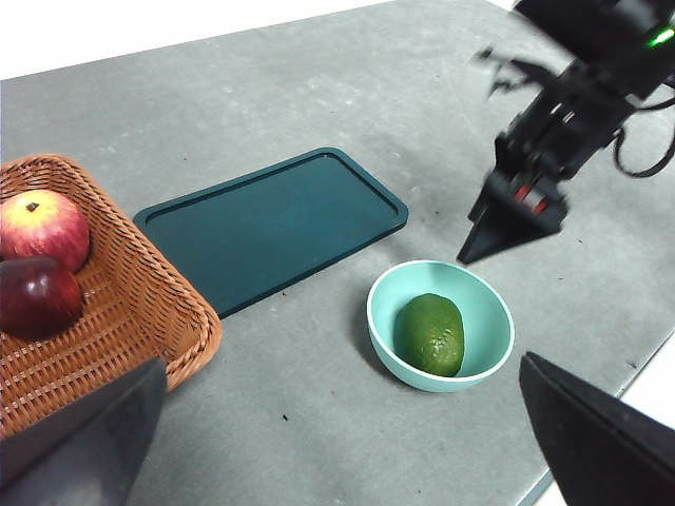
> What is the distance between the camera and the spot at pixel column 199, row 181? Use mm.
Relative to the camera, the spot at pixel column 199, row 181 sits at a depth of 553mm.
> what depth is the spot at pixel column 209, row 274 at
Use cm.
The z-distance from the camera to the spot at pixel column 209, row 274 is 45.6cm.
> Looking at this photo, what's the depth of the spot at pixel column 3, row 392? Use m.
Looking through the camera, the spot at pixel column 3, row 392 is about 0.355m away.
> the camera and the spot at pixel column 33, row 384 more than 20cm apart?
Yes.
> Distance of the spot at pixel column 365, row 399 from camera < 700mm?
Yes.
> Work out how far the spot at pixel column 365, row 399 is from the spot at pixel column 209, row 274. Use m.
The spot at pixel column 209, row 274 lies at a distance from the spot at pixel column 365, row 399 of about 0.188m.
